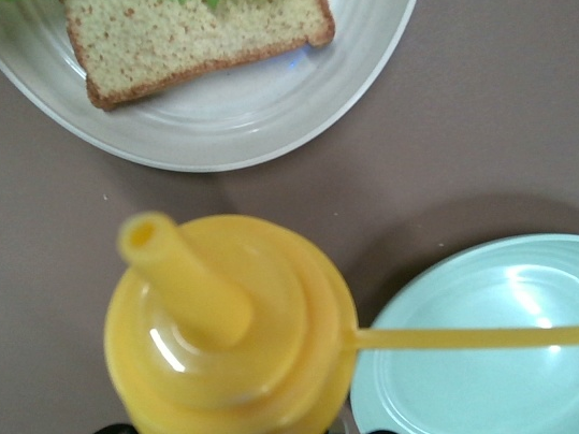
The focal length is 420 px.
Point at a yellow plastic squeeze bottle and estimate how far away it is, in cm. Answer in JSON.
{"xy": [232, 322], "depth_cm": 8.9}
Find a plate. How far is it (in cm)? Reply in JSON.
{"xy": [523, 421], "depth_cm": 29.1}
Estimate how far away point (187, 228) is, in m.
0.11
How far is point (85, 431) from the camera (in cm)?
31.1
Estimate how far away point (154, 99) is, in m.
0.21
